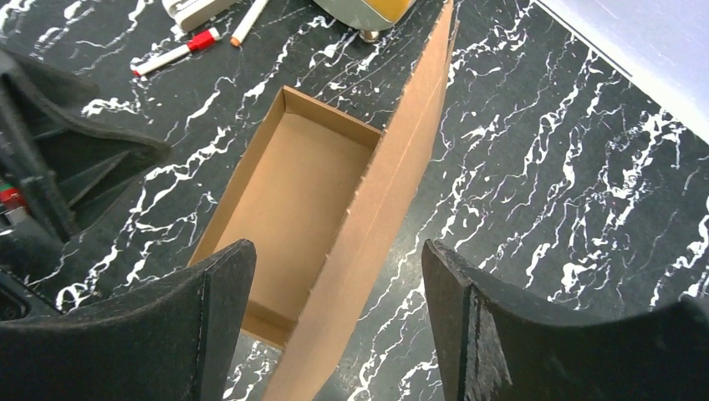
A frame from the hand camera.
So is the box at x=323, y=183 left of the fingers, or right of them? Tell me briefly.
Left, I think.
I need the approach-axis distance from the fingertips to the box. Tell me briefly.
23.3cm along the approach axis.
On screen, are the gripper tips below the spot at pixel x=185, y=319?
No.
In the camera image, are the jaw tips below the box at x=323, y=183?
Yes.
